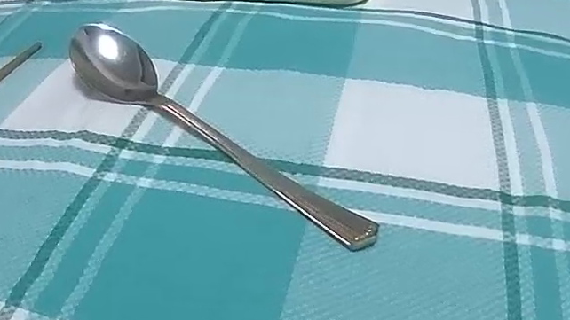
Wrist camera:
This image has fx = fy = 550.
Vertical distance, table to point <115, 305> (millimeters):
0
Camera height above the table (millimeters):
145
